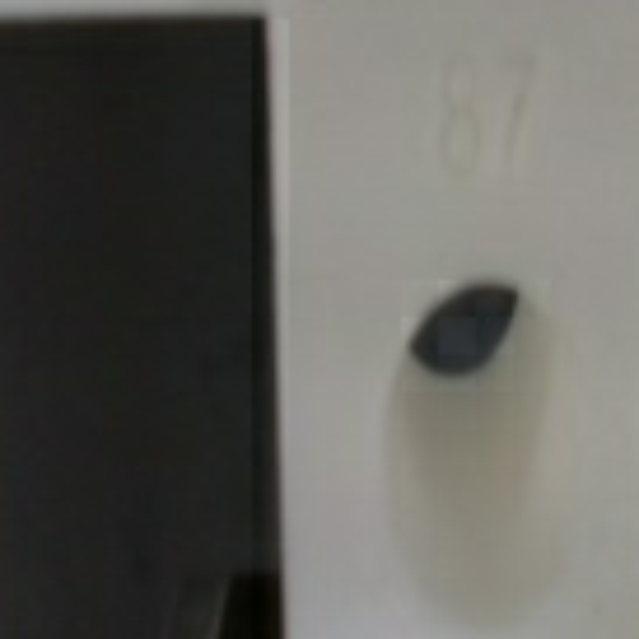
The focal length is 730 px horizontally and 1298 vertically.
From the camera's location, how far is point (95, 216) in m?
0.191

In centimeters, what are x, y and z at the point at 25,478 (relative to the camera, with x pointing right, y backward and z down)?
(-7.6, -20.5, 2.3)

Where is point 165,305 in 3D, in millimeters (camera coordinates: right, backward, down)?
(-39, -194, -2)

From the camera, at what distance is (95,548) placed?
208mm

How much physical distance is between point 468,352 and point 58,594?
0.116 meters

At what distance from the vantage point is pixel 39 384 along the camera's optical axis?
0.200m

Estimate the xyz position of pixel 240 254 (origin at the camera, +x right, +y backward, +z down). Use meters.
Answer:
(-0.020, -0.191, -0.009)

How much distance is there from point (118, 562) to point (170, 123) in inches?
2.74

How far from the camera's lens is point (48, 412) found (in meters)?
0.201

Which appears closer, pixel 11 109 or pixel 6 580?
pixel 11 109

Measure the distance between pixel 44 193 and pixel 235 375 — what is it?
5.3 centimetres

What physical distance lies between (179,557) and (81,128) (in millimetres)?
69

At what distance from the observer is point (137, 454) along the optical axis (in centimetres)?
20.2

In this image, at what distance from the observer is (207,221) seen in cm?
19.0

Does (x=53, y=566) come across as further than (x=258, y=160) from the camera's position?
Yes

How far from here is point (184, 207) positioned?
18.9cm

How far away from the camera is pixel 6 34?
0.599 feet

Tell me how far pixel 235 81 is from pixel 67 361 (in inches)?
2.35

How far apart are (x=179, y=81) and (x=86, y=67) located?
0.072 ft

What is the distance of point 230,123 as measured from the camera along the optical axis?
0.605 feet
